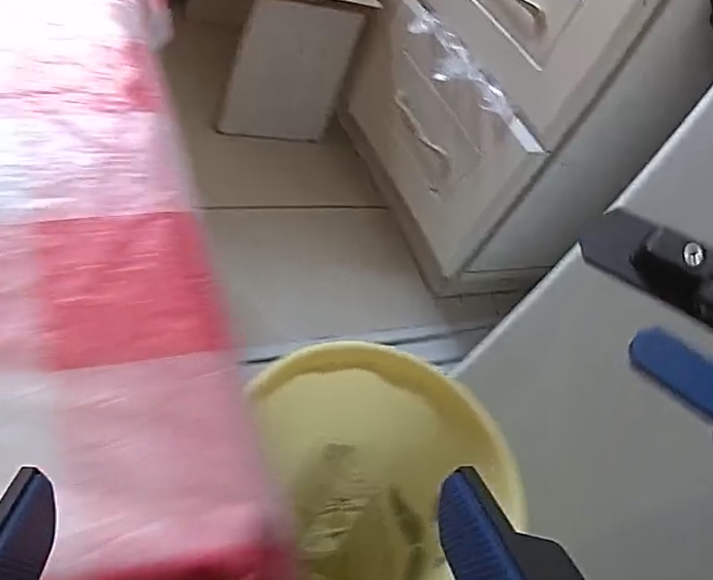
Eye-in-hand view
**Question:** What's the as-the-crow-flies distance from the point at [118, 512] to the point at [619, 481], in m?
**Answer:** 0.412 metres.

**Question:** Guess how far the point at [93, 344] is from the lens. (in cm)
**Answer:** 16.5 centimetres.

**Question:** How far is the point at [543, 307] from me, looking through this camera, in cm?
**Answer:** 49.3 centimetres.

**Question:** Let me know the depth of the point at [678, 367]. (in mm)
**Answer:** 204 millimetres.

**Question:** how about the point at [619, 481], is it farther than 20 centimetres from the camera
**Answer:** Yes.

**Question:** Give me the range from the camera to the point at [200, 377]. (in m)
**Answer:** 0.172 metres.

